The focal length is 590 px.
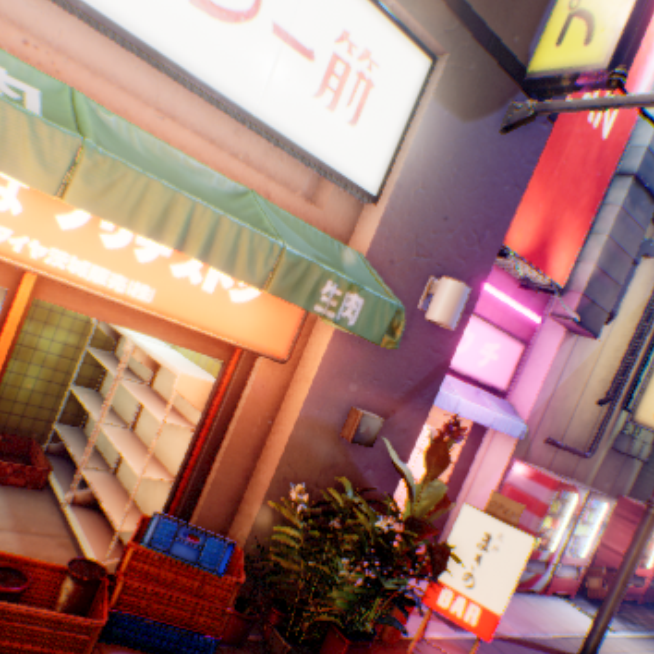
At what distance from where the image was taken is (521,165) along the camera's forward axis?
20.0 ft

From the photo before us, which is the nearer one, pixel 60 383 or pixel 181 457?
pixel 181 457

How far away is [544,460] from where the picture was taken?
1111cm

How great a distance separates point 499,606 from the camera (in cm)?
599

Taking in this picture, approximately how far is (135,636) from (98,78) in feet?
13.1

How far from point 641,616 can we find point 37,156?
45.7ft

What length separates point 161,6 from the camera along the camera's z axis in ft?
12.9

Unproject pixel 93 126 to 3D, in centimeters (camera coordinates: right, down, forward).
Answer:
(-132, -112, 338)

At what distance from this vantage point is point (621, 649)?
30.3 feet

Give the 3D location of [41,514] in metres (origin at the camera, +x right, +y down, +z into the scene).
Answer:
(-2.90, 1.91, 5.80)

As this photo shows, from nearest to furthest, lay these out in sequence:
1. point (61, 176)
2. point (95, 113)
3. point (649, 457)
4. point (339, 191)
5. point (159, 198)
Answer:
point (61, 176), point (159, 198), point (95, 113), point (339, 191), point (649, 457)

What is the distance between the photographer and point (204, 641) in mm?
4435

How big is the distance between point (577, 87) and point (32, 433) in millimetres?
7014

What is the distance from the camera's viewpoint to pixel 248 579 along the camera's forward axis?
4.84m

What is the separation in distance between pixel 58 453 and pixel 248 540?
11.5 feet

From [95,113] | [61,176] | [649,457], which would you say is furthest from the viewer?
[649,457]

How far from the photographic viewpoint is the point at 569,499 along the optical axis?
34.0 ft

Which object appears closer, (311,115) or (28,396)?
(311,115)

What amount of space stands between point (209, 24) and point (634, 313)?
1029 centimetres

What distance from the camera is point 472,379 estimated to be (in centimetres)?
1018

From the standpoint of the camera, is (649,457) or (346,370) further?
(649,457)

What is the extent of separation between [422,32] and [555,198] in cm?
481

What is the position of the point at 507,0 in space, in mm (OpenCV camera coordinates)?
(1584, -2862, 5497)
